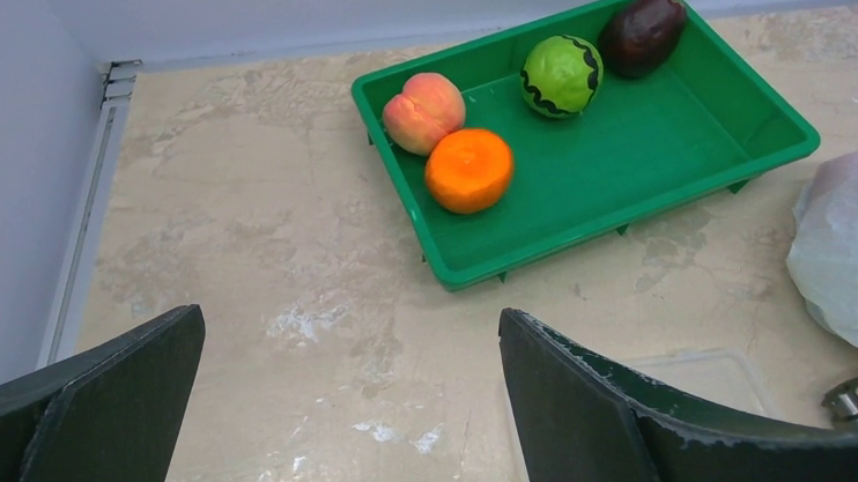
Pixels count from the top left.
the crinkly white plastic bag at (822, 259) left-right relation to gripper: right
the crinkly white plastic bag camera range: 397 mm
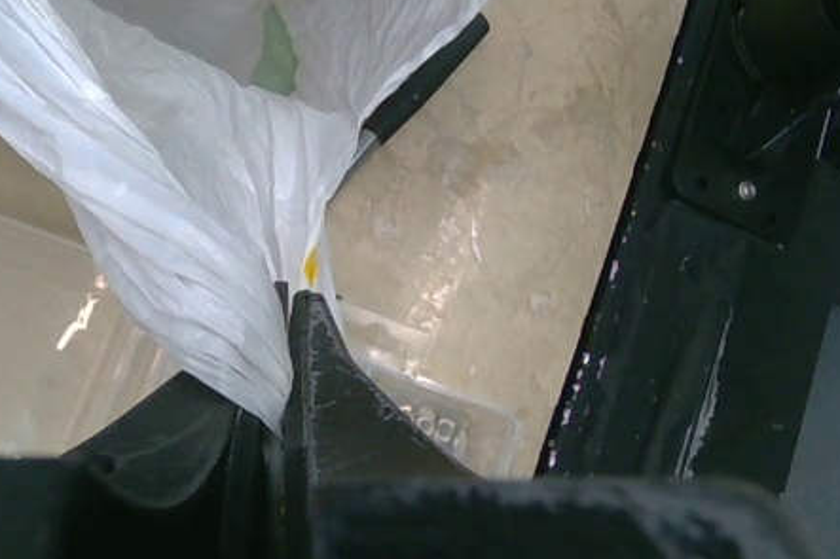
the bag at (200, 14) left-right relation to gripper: left
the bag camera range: 348 mm
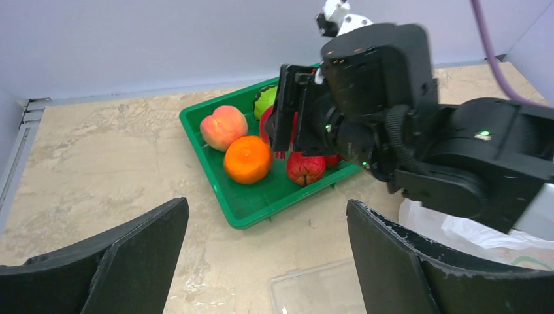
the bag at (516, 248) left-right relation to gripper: right
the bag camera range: 288 mm
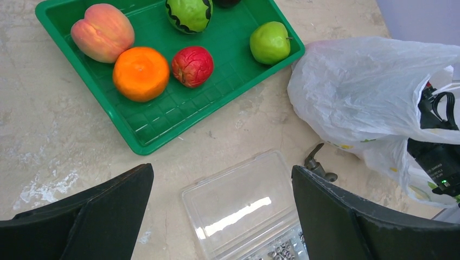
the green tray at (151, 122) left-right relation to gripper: left
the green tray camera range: 381 mm
